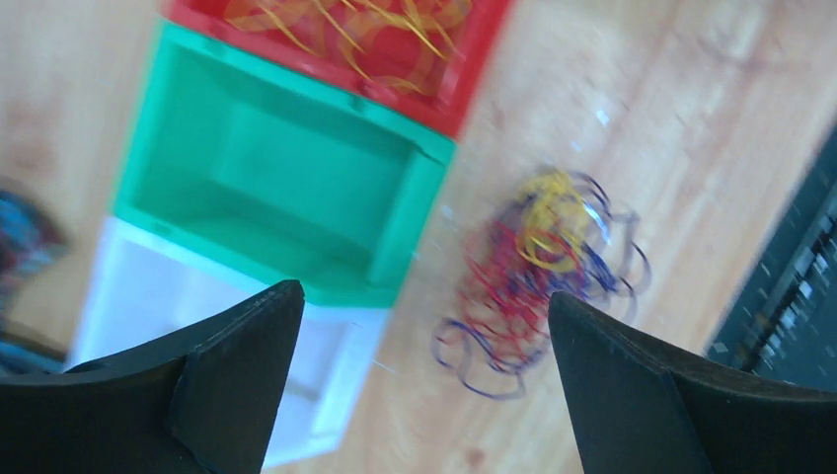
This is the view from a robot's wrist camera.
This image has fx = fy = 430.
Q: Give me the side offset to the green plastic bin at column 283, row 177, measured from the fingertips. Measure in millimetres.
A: Left 110 millimeters.
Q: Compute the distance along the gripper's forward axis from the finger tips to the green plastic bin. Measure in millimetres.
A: Approx. 161 millimeters.
